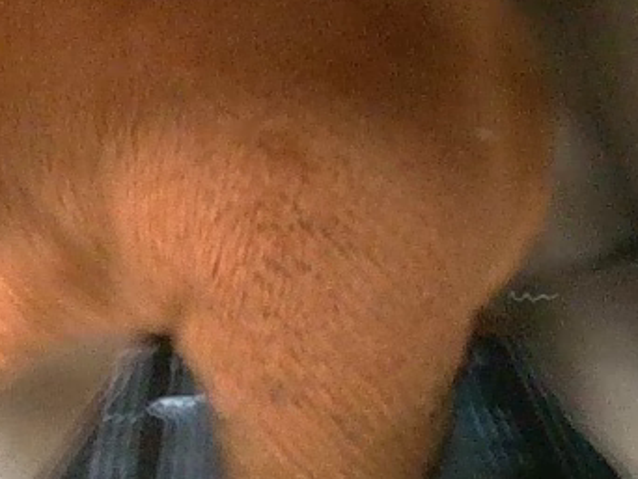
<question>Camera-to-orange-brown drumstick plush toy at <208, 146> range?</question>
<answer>The z-distance from the camera to the orange-brown drumstick plush toy at <208, 146> is 70 mm.</answer>
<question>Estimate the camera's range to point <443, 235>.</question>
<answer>Point <443, 235> has a depth from the camera of 73 mm.</answer>
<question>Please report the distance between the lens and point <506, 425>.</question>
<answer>The camera's distance to point <506, 425> comes out to 71 mm.</answer>
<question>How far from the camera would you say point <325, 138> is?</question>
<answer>The estimated depth of point <325, 138> from the camera is 69 mm.</answer>
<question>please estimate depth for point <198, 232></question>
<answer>From the lens, point <198, 232> is about 70 mm away.</answer>
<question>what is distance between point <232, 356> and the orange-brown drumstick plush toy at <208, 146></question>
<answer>A straight line from point <232, 356> to the orange-brown drumstick plush toy at <208, 146> would be 21 mm long.</answer>
